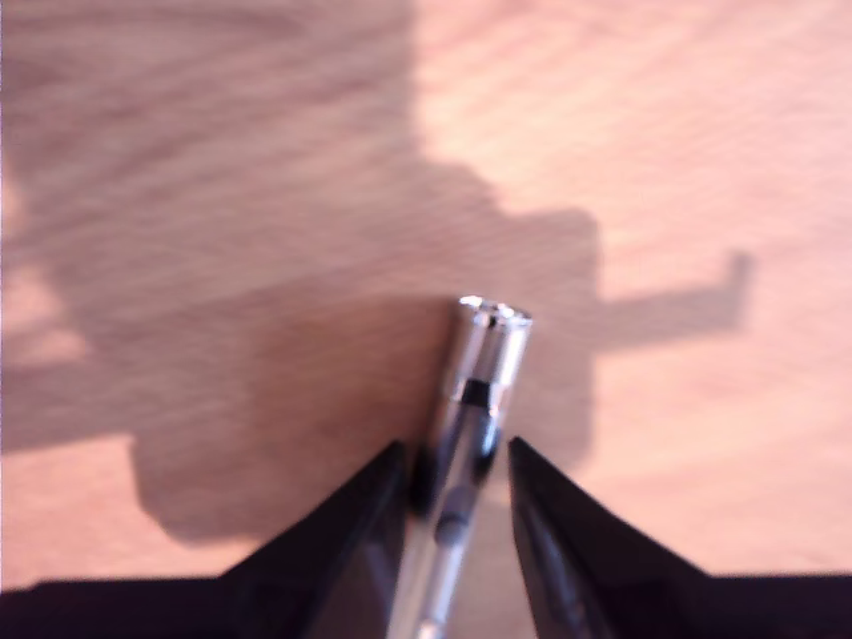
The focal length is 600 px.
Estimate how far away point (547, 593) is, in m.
0.101
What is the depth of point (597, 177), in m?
0.139
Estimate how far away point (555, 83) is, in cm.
13.2
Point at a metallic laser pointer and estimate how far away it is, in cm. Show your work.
Location: (493, 332)
Edge pixels: (417, 462), (484, 480)
Apparent size = sqrt((484 - 417)^2 + (480 - 462)^2) = 69 px
Physical size: about 1.6 cm
Distance from the camera = focal length * physical size / apparent size = 600 * 1.6 / 69 = 13.9 cm
